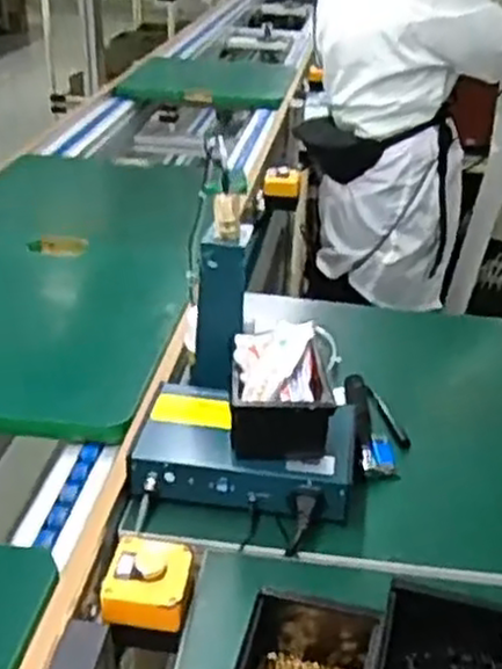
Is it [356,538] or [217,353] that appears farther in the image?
[217,353]

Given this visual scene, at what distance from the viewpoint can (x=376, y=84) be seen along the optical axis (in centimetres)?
160.9

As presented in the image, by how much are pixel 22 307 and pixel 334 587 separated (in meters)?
0.92

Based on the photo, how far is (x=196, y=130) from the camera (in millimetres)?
2892

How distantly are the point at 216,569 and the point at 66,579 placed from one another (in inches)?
5.69

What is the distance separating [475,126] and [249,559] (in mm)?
1493

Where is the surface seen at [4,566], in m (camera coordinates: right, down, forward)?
(-0.223, 0.209, 0.748)

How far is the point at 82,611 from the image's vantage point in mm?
730

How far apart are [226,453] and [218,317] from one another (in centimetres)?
20.3

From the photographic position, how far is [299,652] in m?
0.69

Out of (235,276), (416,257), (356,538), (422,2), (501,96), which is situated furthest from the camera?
(501,96)

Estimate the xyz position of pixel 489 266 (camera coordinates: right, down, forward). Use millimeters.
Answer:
(655, -186, 2293)

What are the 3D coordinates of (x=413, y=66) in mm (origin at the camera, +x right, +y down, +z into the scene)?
(299, -490, 1569)

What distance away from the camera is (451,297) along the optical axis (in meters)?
2.00

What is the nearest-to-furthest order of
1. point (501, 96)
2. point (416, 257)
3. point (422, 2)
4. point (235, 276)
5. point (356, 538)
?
point (356, 538) → point (235, 276) → point (422, 2) → point (416, 257) → point (501, 96)

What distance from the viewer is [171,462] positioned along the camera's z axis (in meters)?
0.84

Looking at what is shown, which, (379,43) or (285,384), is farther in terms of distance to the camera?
(379,43)

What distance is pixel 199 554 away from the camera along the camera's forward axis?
0.82 m

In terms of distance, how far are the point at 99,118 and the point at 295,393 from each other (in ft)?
4.97

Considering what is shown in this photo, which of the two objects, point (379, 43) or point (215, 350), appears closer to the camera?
point (215, 350)

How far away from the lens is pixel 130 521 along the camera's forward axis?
2.763 ft

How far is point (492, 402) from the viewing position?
129.4 cm

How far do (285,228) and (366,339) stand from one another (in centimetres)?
101.2
